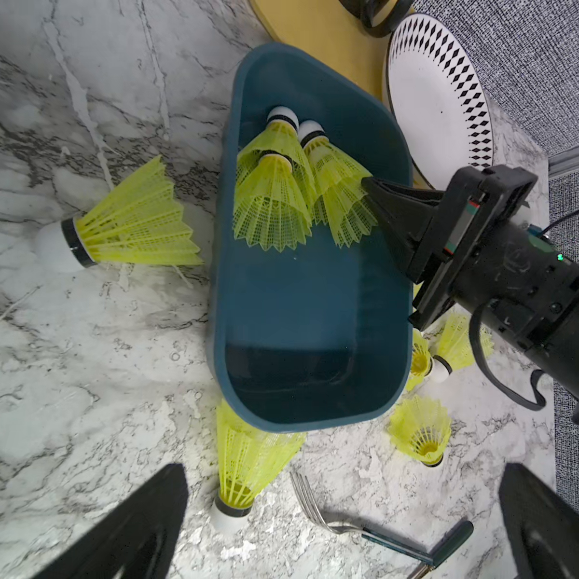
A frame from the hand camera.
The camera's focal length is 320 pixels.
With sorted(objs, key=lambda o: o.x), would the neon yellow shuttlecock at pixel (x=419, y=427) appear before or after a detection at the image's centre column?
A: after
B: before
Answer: A
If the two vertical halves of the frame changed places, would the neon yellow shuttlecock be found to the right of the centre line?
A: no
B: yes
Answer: A
